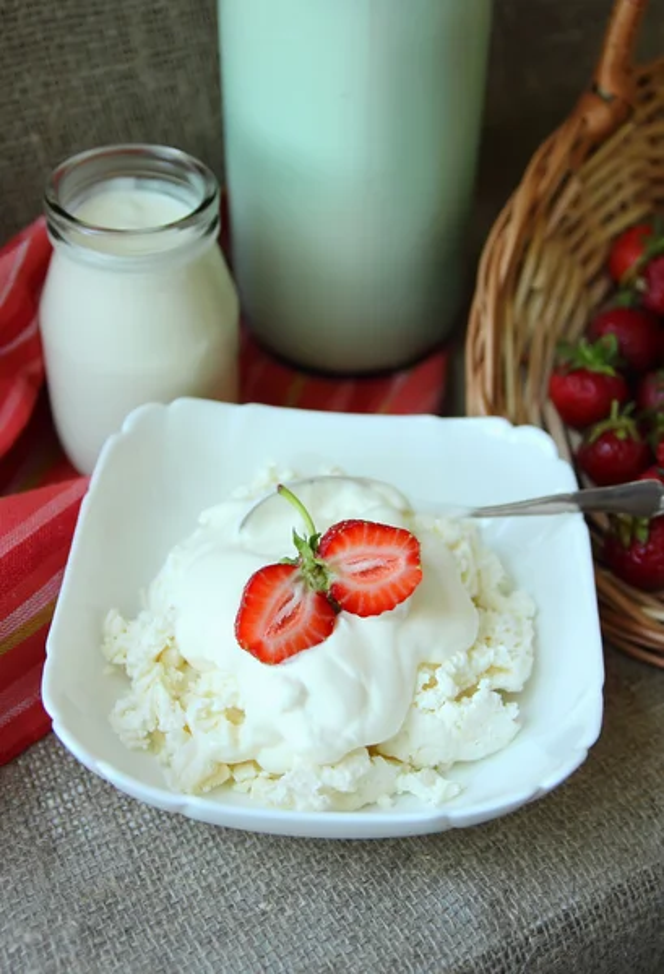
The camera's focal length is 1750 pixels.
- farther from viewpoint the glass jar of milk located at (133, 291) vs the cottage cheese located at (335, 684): glass jar of milk
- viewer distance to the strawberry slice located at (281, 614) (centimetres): 47.9
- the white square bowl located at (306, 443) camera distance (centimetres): 56.4
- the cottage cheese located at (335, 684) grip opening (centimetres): 11.6
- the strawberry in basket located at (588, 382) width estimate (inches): 1.0
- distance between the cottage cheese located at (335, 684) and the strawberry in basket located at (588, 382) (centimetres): 16.1
